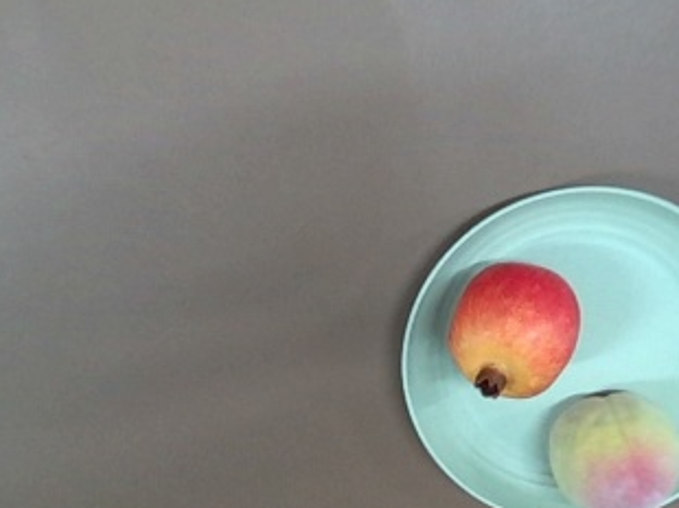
**If you stood where the camera is, facing the same way, which way, left or right, would you turn your head to look straight at the fruit located at column 515, row 327? Return JSON.**
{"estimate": "right"}

**To slide the pale green plate located at column 671, row 307 away from the centre of the photo, which side of it should you push on, right or left? Return JSON.**
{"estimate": "left"}

